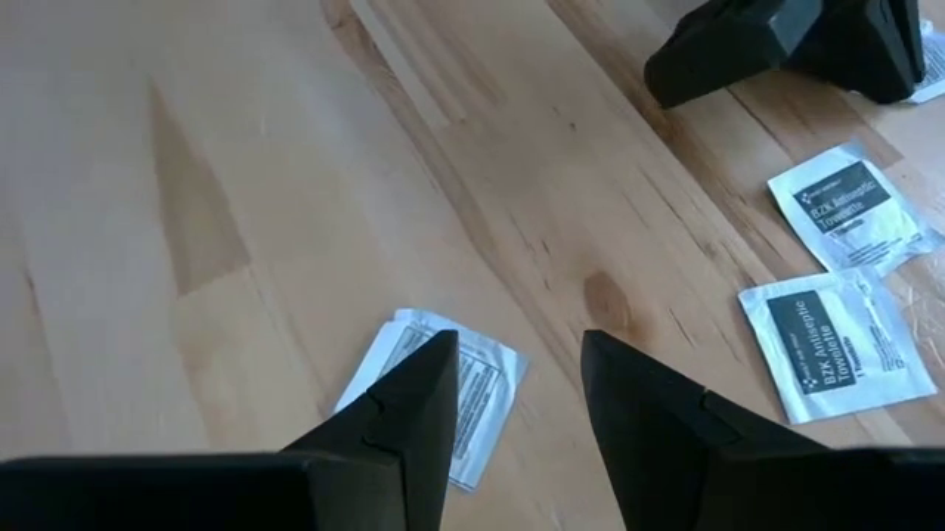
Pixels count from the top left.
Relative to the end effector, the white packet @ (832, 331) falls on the right.
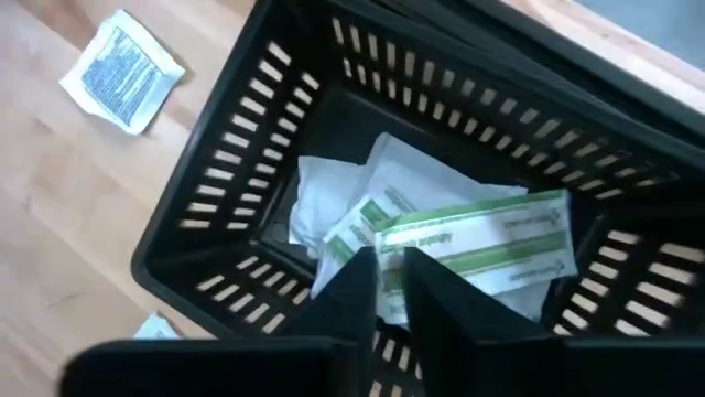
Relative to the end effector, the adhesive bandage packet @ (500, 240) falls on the right.
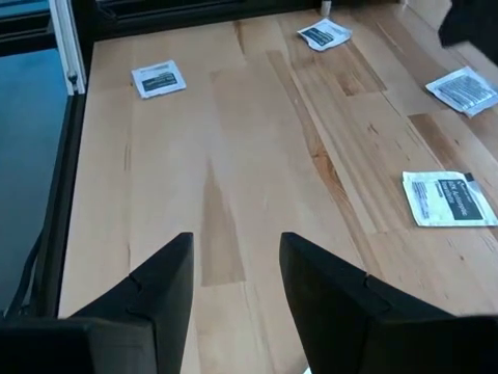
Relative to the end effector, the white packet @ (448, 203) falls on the right.
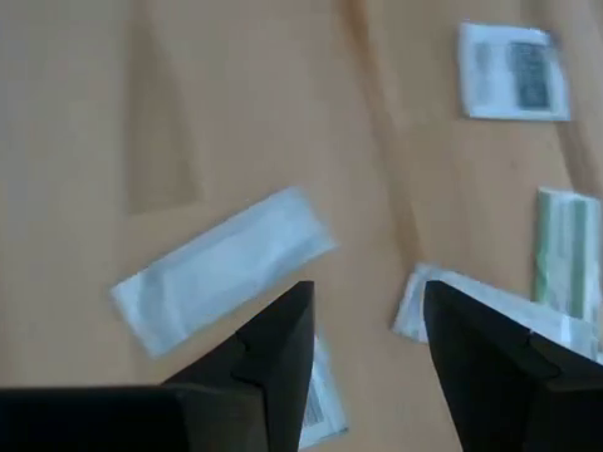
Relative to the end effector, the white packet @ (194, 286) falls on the left.
